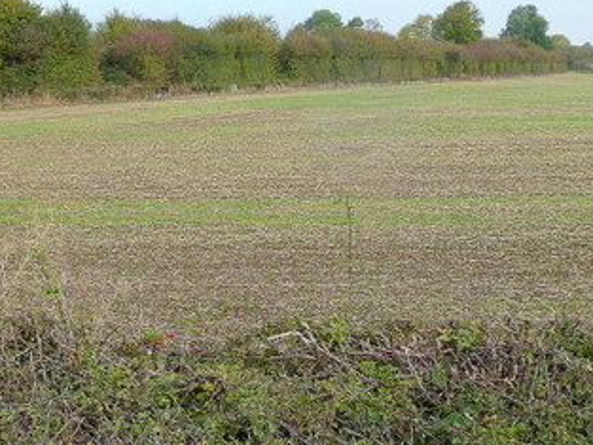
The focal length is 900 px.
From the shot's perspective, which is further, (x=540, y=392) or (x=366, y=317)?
(x=366, y=317)

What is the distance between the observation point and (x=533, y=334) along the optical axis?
17.5ft

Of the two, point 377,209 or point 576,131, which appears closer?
point 377,209

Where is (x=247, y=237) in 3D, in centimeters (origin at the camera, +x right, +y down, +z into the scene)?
(-66, 20, 1199)

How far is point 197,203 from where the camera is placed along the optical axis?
15086mm

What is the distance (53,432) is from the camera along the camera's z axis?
13.6 ft

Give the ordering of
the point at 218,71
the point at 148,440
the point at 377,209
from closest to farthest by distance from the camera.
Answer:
the point at 148,440, the point at 377,209, the point at 218,71

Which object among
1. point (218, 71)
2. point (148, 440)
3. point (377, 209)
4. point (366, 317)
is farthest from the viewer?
point (218, 71)

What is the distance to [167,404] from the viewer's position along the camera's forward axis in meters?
4.32

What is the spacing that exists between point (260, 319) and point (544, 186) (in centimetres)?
1015

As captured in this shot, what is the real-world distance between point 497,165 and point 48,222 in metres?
10.6

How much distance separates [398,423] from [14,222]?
405 inches

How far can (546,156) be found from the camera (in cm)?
2147

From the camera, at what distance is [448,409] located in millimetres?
4536

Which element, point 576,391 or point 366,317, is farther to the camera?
point 366,317

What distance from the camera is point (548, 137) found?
26.4m

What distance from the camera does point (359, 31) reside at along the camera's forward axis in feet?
257

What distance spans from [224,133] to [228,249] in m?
18.6

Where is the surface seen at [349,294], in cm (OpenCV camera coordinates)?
(51, 70, 881)

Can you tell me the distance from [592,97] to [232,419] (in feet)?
160

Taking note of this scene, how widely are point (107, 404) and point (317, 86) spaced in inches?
2599

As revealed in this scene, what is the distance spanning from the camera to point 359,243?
37.8 feet

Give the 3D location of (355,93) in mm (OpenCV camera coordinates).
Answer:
(3952, -8710, 60784)
